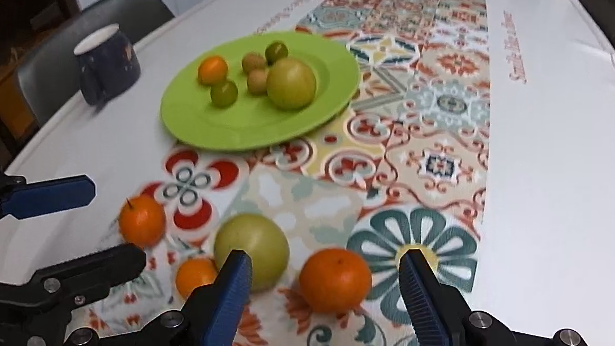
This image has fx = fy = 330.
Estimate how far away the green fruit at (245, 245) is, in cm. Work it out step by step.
Real size ≈ 4.6 cm
Edge pixels: (219, 228), (284, 270)
Size in pixels = √((284 − 219)² + (270 − 228)²) = 77 px
Depth = focal length × real size / size in pixels = 330 × 4.6 / 77 = 19.7 cm
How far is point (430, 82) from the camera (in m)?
0.342
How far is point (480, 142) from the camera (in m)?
0.277
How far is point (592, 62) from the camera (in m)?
0.387
